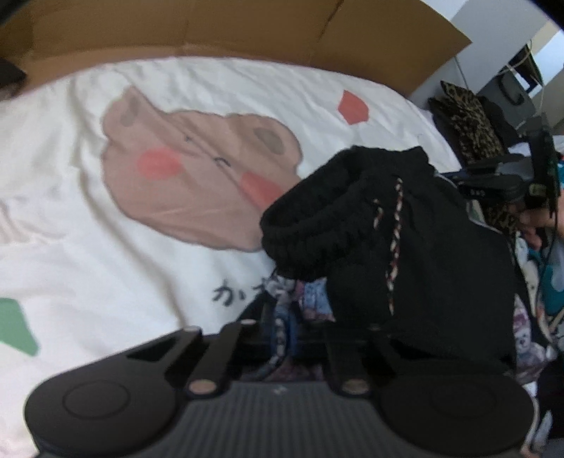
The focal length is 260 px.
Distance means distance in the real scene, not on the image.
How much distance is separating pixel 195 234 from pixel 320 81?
30.2cm

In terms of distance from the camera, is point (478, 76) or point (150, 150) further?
point (478, 76)

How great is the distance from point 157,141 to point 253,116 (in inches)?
4.17

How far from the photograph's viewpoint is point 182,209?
0.594 ft

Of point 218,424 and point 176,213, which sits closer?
point 218,424

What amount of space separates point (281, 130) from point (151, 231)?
16.7 cm

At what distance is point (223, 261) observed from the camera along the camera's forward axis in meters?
0.179

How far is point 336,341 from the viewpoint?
0.086m

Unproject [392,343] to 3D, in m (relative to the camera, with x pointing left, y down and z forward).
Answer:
(-0.038, 0.034, 0.083)

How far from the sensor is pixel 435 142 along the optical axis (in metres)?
0.375

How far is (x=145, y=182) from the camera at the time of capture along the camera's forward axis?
177mm

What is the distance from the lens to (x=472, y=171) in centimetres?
25.1

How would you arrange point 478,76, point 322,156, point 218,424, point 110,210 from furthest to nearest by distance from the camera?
point 478,76 → point 322,156 → point 110,210 → point 218,424

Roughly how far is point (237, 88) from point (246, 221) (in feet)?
0.580

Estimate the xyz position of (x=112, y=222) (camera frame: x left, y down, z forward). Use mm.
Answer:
(123, -18, 157)

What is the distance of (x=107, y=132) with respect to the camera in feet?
0.584

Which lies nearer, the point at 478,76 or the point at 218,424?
the point at 218,424

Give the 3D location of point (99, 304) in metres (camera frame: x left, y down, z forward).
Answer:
(0.120, 0.037, 0.134)

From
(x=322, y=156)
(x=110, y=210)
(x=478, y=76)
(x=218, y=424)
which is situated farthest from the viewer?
(x=478, y=76)

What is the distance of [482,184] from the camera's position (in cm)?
21.9

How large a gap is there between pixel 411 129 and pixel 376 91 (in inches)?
3.53

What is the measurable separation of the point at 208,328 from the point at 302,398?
11.7cm

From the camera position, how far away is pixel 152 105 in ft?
0.679
